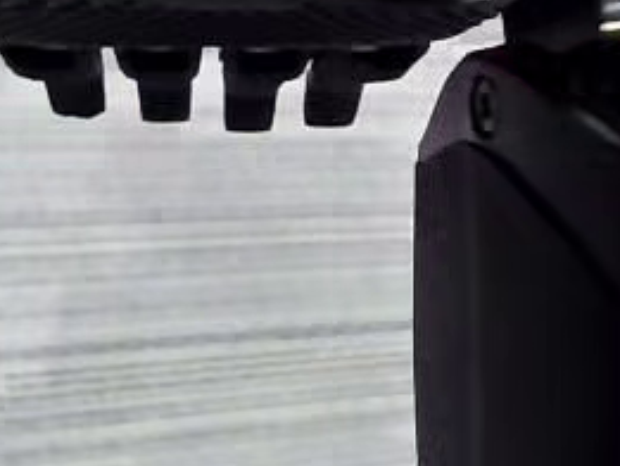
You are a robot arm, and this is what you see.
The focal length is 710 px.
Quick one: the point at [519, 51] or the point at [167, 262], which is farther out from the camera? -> Between the point at [167, 262] and the point at [519, 51], the object deeper in the scene is the point at [167, 262].
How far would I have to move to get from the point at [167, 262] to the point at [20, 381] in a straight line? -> The direct distance between the point at [167, 262] and the point at [20, 381] works out to 6.4 inches.
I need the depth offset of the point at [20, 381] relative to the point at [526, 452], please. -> The depth gap between the point at [526, 452] and the farther point at [20, 381] is 19.8 inches.
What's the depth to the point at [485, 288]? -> The scene depth at the point at [485, 288] is 2.7 inches.
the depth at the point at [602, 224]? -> Looking through the camera, the point at [602, 224] is about 2.1 inches away.
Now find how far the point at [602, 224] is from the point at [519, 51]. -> The straight-line distance between the point at [519, 51] and the point at [602, 224] is 0.8 inches.
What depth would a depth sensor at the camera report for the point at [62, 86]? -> The point at [62, 86] appears at a camera distance of 4.7 inches.
